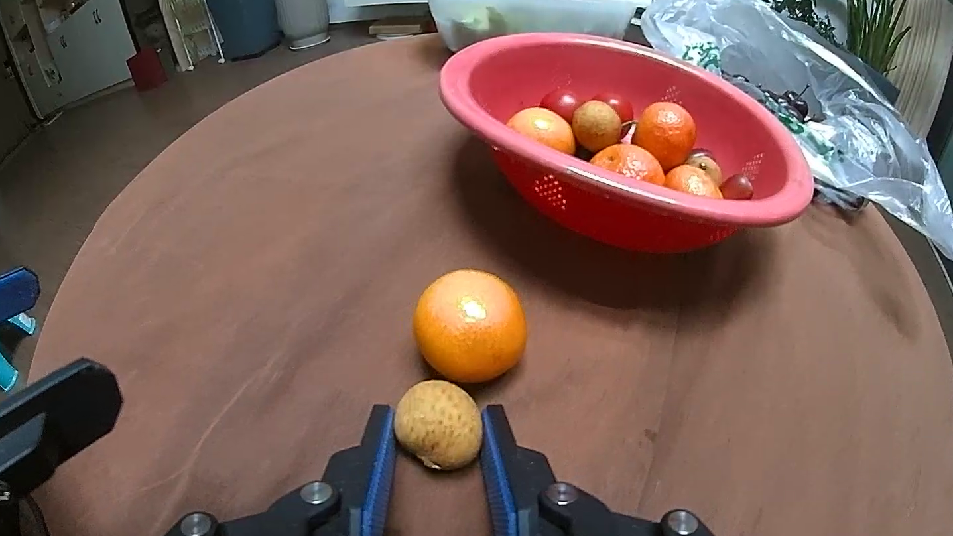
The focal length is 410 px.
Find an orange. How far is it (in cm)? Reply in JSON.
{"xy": [469, 326], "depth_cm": 12.1}
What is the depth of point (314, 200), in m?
0.208
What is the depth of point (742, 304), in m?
0.151
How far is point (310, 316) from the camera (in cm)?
16.1
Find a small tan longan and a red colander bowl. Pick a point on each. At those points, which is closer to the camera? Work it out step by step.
Small tan longan: at (438, 433), depth ≈ 10.9 cm
Red colander bowl: at (766, 166), depth ≈ 15.1 cm
Comparison: 10.9 < 15.1
Closer: small tan longan
